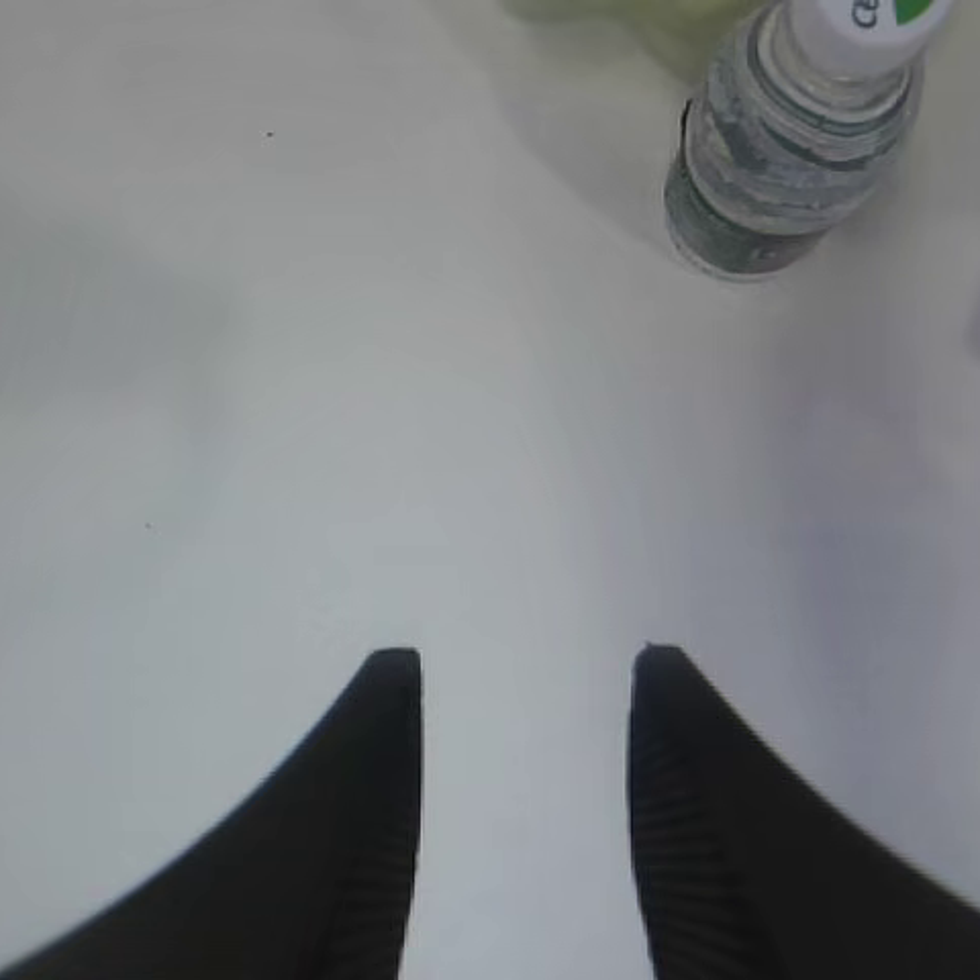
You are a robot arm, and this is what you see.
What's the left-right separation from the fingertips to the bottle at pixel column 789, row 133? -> Right: 68 mm
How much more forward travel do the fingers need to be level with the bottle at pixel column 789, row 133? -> About 169 mm
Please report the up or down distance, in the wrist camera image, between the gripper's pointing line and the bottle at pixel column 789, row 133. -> Up: 61 mm
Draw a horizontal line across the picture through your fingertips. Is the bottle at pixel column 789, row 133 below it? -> No
